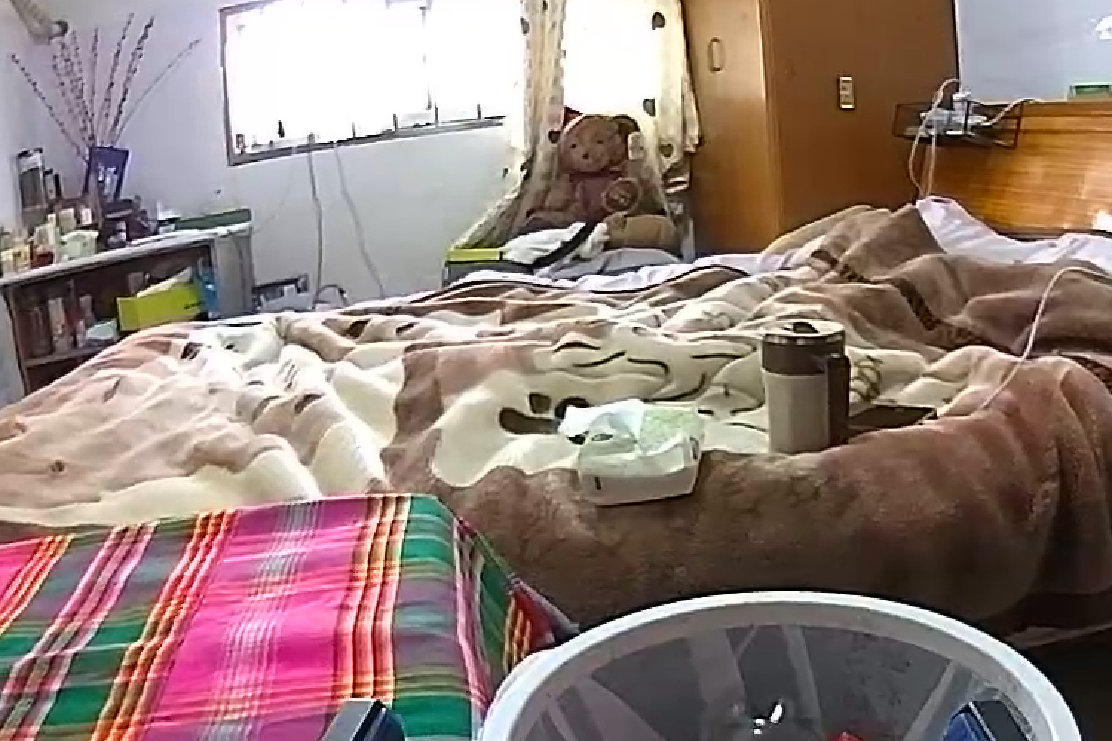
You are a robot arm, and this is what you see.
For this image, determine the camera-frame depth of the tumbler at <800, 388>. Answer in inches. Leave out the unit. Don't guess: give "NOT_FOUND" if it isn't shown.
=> 34.0
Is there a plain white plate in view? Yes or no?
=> no
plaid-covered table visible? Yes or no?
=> yes
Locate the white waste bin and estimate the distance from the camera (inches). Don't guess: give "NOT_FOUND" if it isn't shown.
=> <521, 688>, 15.3 inches
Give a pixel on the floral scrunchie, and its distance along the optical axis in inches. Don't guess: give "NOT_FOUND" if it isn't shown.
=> NOT_FOUND
